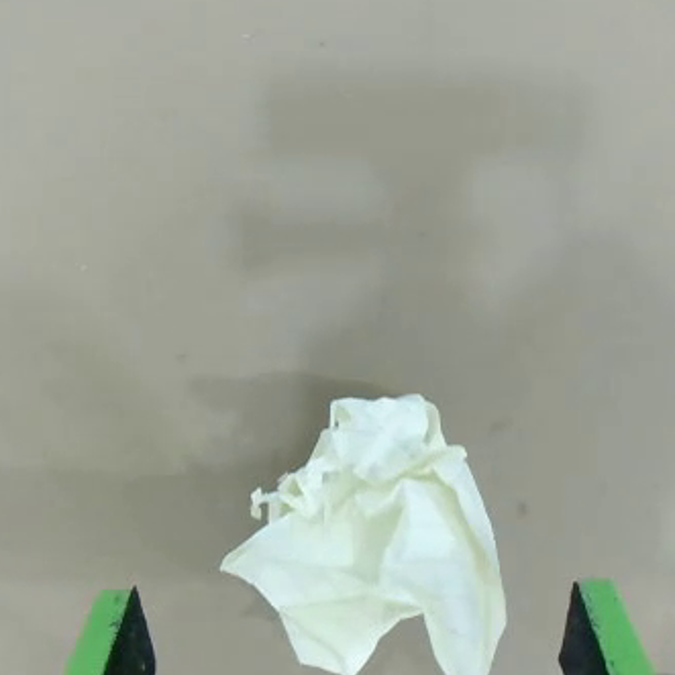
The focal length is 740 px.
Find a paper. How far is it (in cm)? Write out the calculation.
Pixel: (376, 539)
Edges: (253, 494), (499, 576)
Size in the image = sqrt((499 - 253)**2 + (576 - 494)**2) = 259 px
Real size ~ 6.0 cm
Depth = focal length * real size / size in the image = 740 * 6.0 / 259 = 17.1 cm
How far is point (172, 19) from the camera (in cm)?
16.5
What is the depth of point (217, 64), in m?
0.168
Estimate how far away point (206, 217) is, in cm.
17.8
